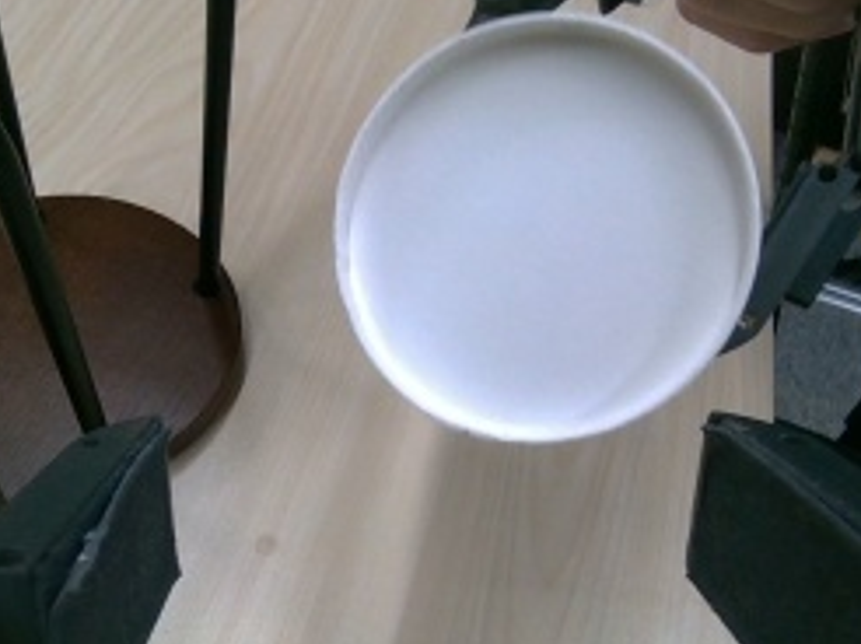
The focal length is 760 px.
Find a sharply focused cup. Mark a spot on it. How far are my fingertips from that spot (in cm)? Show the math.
Where the fingertips would meet: pixel (426, 463), depth ~ 11.4 cm
Sharply focused cup: pixel (547, 218), depth ~ 9.8 cm
Forward = object depth - fingertip depth = 9.8 - 11.4 = -1.6 cm
Right of the fingertips ~ 1.4 cm
Down from the fingertips ~ -3.3 cm
Distance = sqrt(forward**2 + right**2 + down**2) = sqrt((-1.6)**2 + 1.4**2 + (-3.3)**2) = 3.9 cm
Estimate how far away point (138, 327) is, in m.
0.233
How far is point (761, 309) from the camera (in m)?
0.133
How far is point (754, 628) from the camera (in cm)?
8.5
